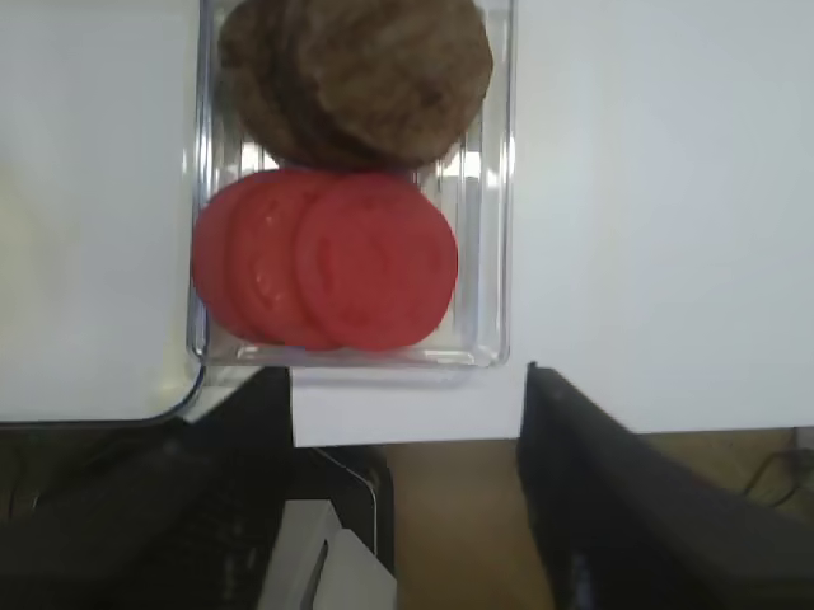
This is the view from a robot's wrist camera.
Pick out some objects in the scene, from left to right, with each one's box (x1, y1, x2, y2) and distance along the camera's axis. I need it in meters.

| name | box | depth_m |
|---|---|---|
| white tray | [0, 0, 201, 422] | 0.305 |
| clear plastic tray | [188, 0, 515, 369] | 0.307 |
| red tomato slice | [191, 172, 273, 342] | 0.252 |
| brown meat patty | [219, 0, 314, 165] | 0.269 |
| red tomato slice | [228, 169, 338, 349] | 0.258 |
| brown meat patty | [259, 0, 394, 170] | 0.270 |
| brown meat patty | [285, 0, 493, 166] | 0.268 |
| red tomato slice | [295, 174, 458, 351] | 0.279 |

